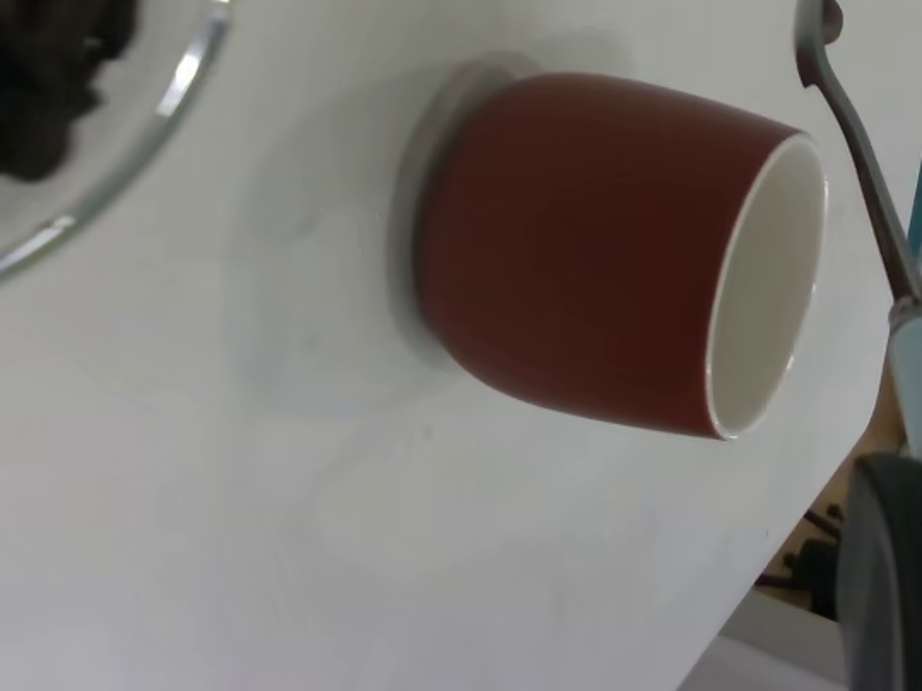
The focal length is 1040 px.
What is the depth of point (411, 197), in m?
0.278
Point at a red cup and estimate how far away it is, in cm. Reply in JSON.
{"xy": [621, 230], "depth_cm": 24.7}
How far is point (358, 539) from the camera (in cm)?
29.5
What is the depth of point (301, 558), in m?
0.276
